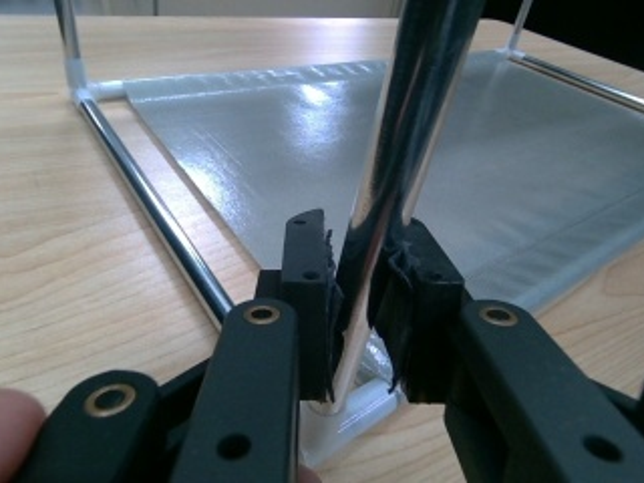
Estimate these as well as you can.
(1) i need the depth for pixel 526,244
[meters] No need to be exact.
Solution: 0.23 m.
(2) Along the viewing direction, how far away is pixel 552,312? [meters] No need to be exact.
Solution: 0.19 m.
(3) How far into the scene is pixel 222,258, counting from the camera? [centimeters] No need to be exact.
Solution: 19 cm.
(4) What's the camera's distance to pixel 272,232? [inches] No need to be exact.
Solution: 8 in.
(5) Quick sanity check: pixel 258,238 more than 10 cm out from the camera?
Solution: Yes.
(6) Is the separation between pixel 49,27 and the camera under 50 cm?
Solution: Yes.
